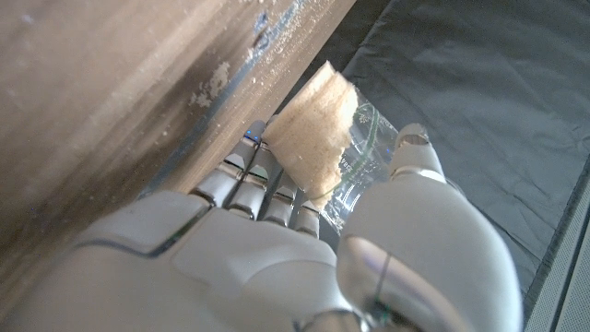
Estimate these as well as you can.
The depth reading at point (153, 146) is 13.0 cm.
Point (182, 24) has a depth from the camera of 9.2 cm.
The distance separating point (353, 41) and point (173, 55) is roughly 52.2 cm.
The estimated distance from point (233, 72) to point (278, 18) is 6.1 cm.
